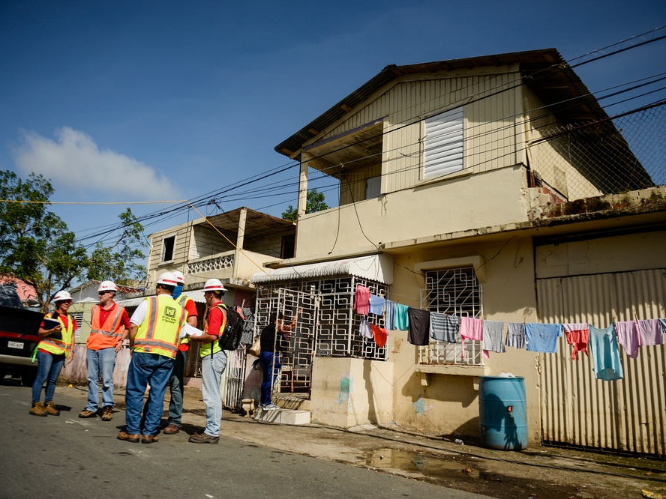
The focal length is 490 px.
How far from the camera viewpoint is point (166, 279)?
232 inches

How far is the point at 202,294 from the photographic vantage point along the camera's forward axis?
15871 mm

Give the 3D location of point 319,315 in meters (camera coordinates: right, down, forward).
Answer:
(-0.30, 1.53, 11.23)

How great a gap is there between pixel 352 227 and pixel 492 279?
3.68 metres

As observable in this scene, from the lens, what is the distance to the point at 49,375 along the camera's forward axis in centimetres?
681

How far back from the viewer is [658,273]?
24.3ft

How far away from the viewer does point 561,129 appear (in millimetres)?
10742

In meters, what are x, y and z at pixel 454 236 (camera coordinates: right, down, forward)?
(2.28, -0.25, 9.17)

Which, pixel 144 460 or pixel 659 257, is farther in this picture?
pixel 659 257

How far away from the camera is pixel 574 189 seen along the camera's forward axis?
1075cm

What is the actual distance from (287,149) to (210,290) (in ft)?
28.0

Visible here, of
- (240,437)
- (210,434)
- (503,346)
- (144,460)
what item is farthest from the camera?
(503,346)

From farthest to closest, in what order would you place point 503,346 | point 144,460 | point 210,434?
point 503,346 > point 210,434 > point 144,460

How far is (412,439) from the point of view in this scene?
26.9ft

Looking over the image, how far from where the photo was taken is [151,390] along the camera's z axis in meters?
5.49

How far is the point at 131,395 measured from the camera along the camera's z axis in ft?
17.2

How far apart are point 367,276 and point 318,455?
4.54 m

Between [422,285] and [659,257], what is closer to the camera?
[659,257]

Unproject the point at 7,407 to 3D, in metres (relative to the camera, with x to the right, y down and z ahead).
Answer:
(-4.79, 2.33, 7.14)

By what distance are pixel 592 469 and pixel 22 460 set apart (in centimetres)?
650

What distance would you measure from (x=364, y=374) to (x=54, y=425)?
5.27 metres

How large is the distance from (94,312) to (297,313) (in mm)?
4660

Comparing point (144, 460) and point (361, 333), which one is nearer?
point (144, 460)
